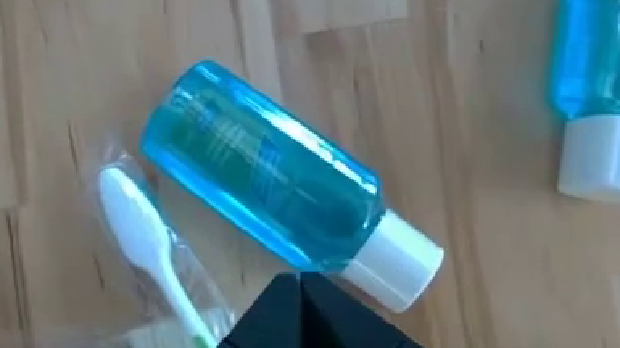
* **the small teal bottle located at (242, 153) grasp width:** 34 mm
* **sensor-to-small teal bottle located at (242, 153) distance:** 145 mm
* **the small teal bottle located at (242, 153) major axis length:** 90 mm
